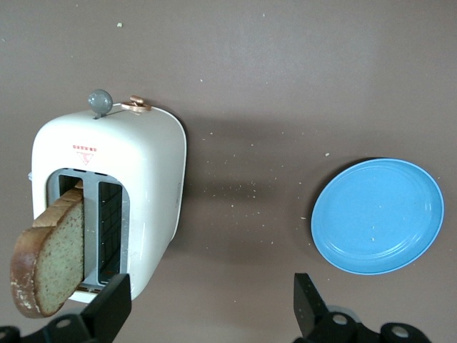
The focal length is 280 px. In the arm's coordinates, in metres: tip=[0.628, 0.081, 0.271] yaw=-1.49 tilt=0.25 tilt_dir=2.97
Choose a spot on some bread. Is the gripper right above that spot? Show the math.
Bread: at (46, 269)
Going straight down, the gripper lands at: (235, 155)
Gap right in the picture ≈ -0.159 m
Gap up in the picture ≈ -0.044 m
Picture right, in the arm's axes = (cos(yaw), sin(yaw)) = (cos(-1.49), sin(-1.49)) = (0.081, -0.997)
Picture up, in the arm's axes = (-sin(yaw), cos(yaw)) = (0.997, 0.081)
Move = gap right * picture right + gap up * picture up = -0.159 * (0.081, -0.997) + (-0.044) * (0.997, 0.081) = (-0.057, 0.155) m
Goal = tip + move = (0.628, 0.081) + (-0.057, 0.155) = (0.571, 0.236) m
Length of the move = sqrt((-0.057)^2 + 0.155^2) = 0.165 m
Lined up (within 0.02 m)? 0.165 >= 0.02, so no
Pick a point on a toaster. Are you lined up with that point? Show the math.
Toaster: at (126, 153)
Going straight down, the gripper lands at: (235, 155)
Gap right in the picture ≈ -0.098 m
Gap up in the picture ≈ 0.047 m
Picture right, in the arm's axes = (cos(yaw), sin(yaw)) = (cos(-1.49), sin(-1.49)) = (0.081, -0.997)
Picture up, in the arm's axes = (-sin(yaw), cos(yaw)) = (0.997, 0.081)
Move = gap right * picture right + gap up * picture up = -0.098 * (0.081, -0.997) + 0.047 * (0.997, 0.081) = (0.039, 0.102) m
Goal = tip + move = (0.628, 0.081) + (0.039, 0.102) = (0.667, 0.183) m
Length of the move = sqrt(0.039^2 + 0.102^2) = 0.109 m
Lined up (within 0.02 m)? 0.109 >= 0.02, so no
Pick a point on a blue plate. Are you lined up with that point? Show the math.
Blue plate: at (378, 214)
Going straight down, the gripper lands at: (235, 155)
Gap right in the picture ≈ 0.228 m
Gap up in the picture ≈ -0.097 m
Picture right, in the arm's axes = (cos(yaw), sin(yaw)) = (cos(-1.49), sin(-1.49)) = (0.081, -0.997)
Picture up, in the arm's axes = (-sin(yaw), cos(yaw)) = (0.997, 0.081)
Move = gap right * picture right + gap up * picture up = 0.228 * (0.081, -0.997) + (-0.097) * (0.997, 0.081) = (-0.078, -0.235) m
Goal = tip + move = (0.628, 0.081) + (-0.078, -0.235) = (0.550, -0.154) m
Length of the move = sqrt((-0.078)^2 + (-0.235)^2) = 0.248 m
Lined up (within 0.02 m)? 0.248 >= 0.02, so no
